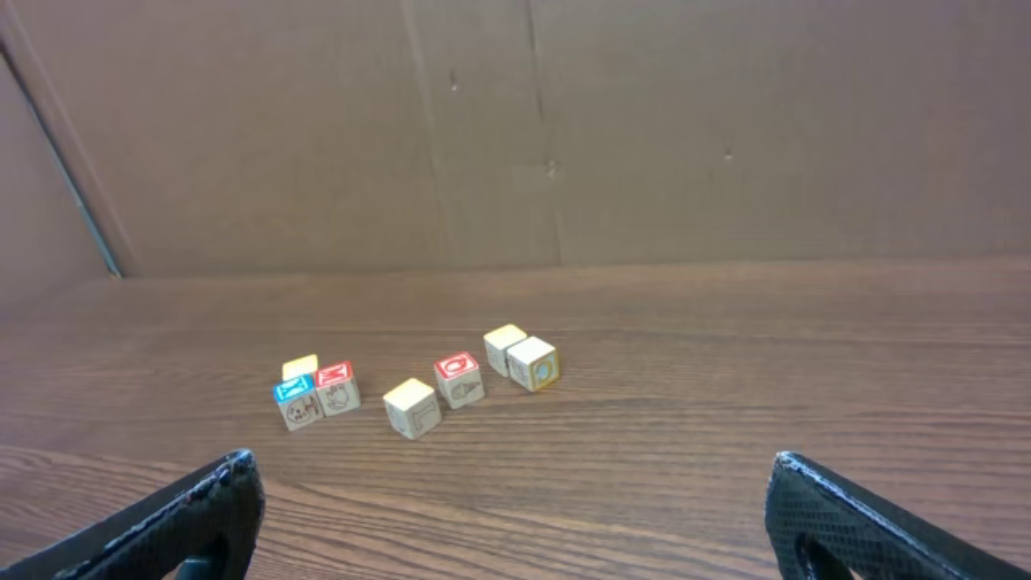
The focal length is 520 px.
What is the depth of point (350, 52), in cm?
62.2
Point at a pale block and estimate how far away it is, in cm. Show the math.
Pixel: (413, 408)
Opposite edges: (400, 386), (427, 431)
Apparent span = √((427 - 400)² + (431 - 386)²) = 52 px
True span ≈ 4.1 cm
Depth = focal length × true span / apparent span = 520 × 4.1 / 52 = 41.0 cm
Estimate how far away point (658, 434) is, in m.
0.361
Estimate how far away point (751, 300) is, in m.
0.502
